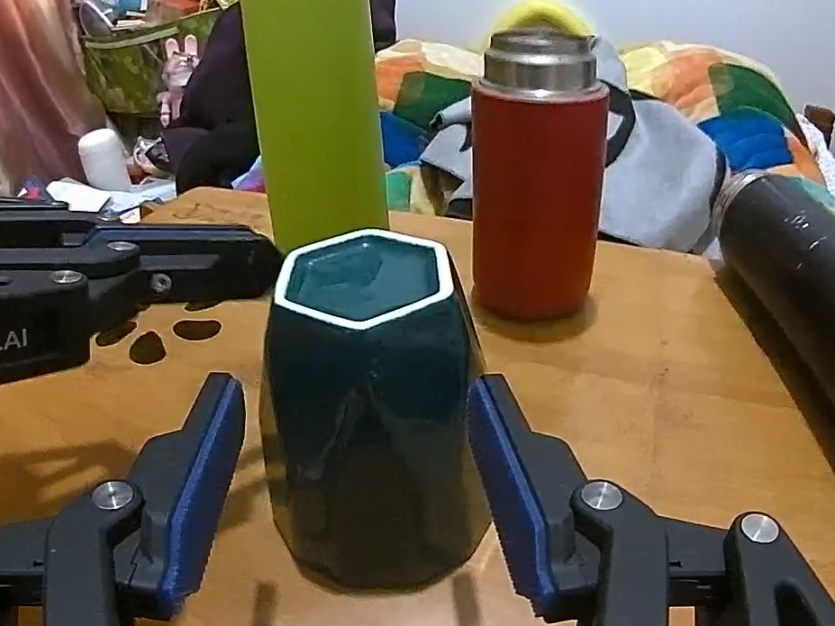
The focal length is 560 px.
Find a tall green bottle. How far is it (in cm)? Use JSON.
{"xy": [313, 104], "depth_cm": 25.3}
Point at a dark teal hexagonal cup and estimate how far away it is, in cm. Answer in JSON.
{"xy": [372, 419], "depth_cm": 12.0}
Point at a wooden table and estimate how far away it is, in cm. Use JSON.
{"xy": [676, 419], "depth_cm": 18.9}
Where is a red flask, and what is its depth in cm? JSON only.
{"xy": [537, 185], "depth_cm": 22.1}
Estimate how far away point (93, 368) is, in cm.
25.2
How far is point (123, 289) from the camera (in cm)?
12.0
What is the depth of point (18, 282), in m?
0.091
